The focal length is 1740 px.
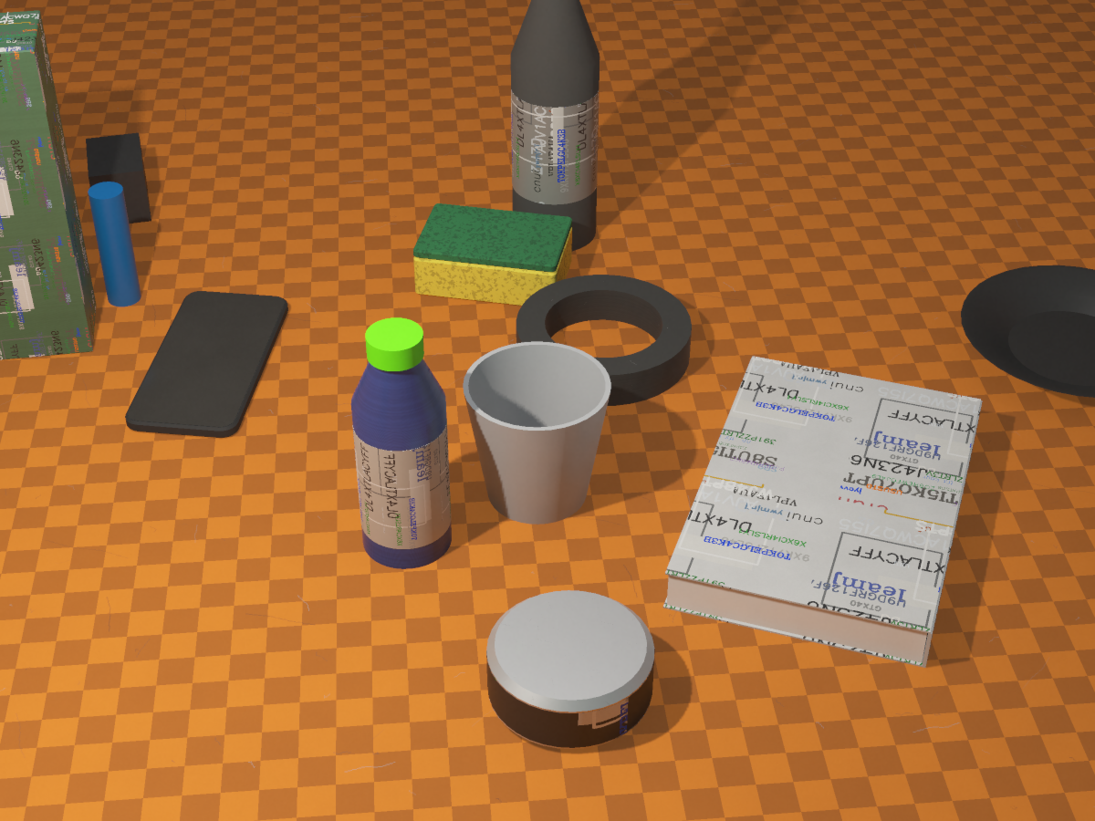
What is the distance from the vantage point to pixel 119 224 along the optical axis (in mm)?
1137

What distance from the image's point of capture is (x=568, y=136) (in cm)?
117.1

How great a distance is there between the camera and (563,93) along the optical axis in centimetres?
115.1

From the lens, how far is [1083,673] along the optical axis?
908 millimetres

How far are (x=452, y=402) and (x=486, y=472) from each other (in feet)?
0.362

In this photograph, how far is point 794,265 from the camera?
3.987 feet

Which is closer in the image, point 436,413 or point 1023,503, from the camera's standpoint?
point 436,413

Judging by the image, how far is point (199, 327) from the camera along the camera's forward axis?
114.1cm

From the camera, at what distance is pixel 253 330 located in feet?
3.733

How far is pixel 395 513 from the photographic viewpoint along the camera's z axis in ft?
3.100

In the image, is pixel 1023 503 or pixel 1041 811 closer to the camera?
pixel 1041 811

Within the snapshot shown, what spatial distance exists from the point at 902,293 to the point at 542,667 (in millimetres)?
457

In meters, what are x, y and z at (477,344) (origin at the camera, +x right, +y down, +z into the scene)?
(-0.046, -0.043, 1.140)

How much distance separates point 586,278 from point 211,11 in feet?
1.858

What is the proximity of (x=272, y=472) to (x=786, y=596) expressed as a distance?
320 millimetres

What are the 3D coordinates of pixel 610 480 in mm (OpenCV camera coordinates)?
(38, 41, 1031)

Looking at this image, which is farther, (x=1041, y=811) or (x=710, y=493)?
(x=710, y=493)
